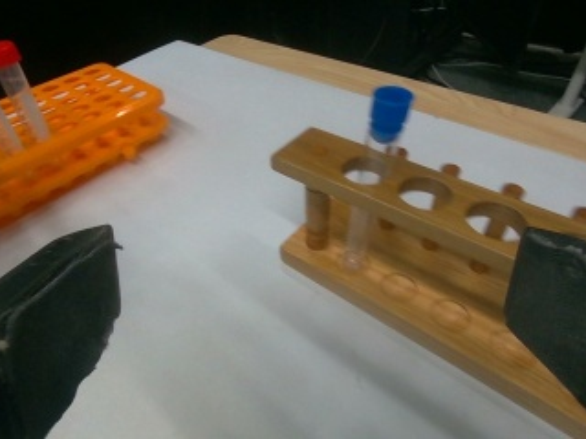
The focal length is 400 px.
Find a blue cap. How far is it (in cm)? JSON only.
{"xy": [392, 97], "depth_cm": 15.8}
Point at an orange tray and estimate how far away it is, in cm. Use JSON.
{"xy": [99, 105], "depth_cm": 35.0}
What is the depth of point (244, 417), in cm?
19.5
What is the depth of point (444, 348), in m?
0.200
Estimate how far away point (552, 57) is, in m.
1.768
